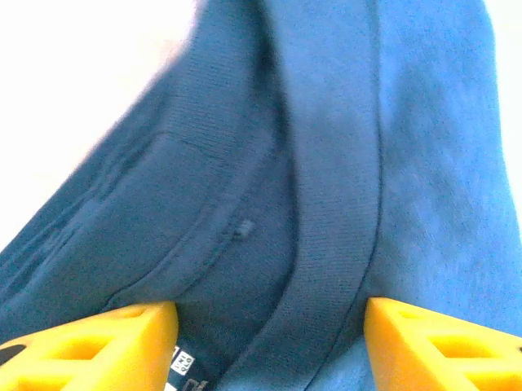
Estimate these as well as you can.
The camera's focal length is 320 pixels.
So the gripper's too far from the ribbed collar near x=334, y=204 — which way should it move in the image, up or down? Up
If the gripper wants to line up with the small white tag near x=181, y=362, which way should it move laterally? Left
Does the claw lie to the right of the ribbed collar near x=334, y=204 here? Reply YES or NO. NO
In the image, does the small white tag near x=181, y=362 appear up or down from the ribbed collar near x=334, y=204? Down
